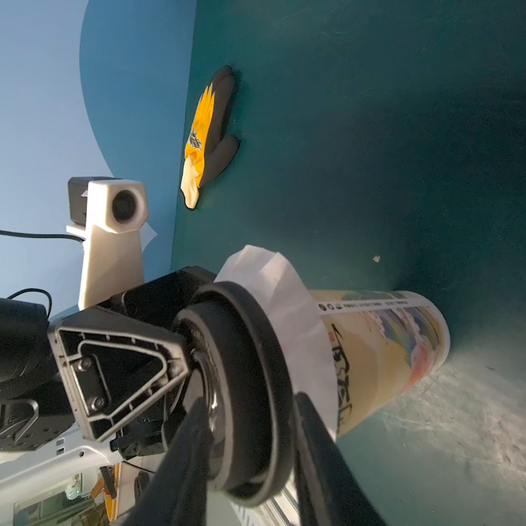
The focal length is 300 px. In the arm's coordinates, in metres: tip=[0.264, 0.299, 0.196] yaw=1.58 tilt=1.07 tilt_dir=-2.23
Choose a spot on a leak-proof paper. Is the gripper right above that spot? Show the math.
Leak-proof paper: at (300, 318)
Going straight down, the gripper lands at: (335, 402)
Error right in the picture ≈ -0.010 m
Error up in the picture ≈ 0.030 m
Picture right, in the arm's axes = (cos(yaw), sin(yaw)) = (cos(1.58), sin(1.58)) = (-0.009, 1.000)
Picture up, in the arm's axes = (-sin(yaw), cos(yaw)) = (-1.000, -0.009)
Move = error right × picture right + error up × picture up = -0.010 × (-0.009, 1.000) + 0.030 × (-1.000, -0.009) = (-0.030, -0.010) m
New position = tip + move = (0.264, 0.299) + (-0.030, -0.010) = (0.234, 0.289) m
Length of the move = √((-0.030)² + (-0.010)²) = 0.032 m
Lined up (within 0.02 m)? 0.032 ≥ 0.02, so no
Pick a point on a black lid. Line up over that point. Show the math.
Black lid: at (232, 364)
Going straight down, the gripper lands at: (335, 402)
Error right in the picture ≈ -0.020 m
Error up in the picture ≈ 0.013 m
Picture right, in the arm's axes = (cos(yaw), sin(yaw)) = (cos(1.58), sin(1.58)) = (-0.009, 1.000)
Picture up, in the arm's axes = (-sin(yaw), cos(yaw)) = (-1.000, -0.009)
Move = error right × picture right + error up × picture up = -0.020 × (-0.009, 1.000) + 0.013 × (-1.000, -0.009) = (-0.013, -0.020) m
New position = tip + move = (0.264, 0.299) + (-0.013, -0.020) = (0.251, 0.279) m
Length of the move = √((-0.013)² + (-0.020)²) = 0.024 m
Lined up before the move (within 0.02 m)? 0.024 ≥ 0.02, so no
